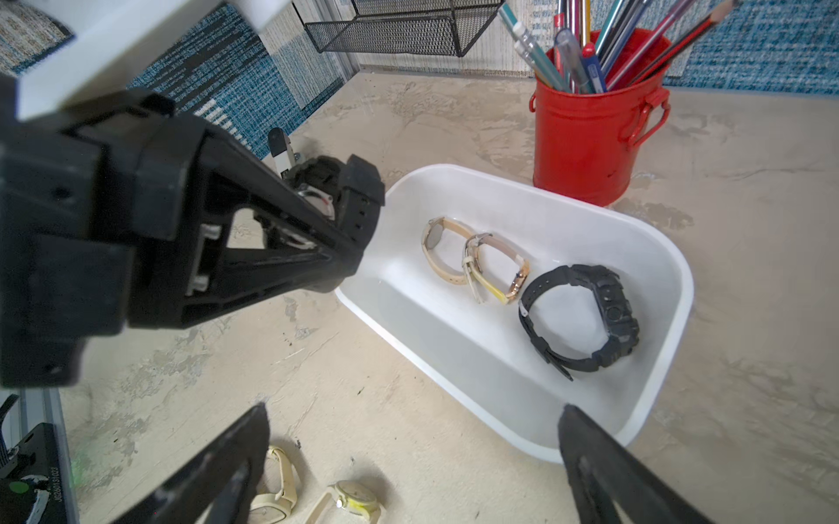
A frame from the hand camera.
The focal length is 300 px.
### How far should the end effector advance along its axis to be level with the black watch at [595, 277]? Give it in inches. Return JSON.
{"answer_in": 5.0}

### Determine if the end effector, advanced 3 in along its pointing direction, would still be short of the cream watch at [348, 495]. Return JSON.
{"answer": false}

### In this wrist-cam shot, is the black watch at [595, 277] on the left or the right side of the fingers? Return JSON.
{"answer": "right"}

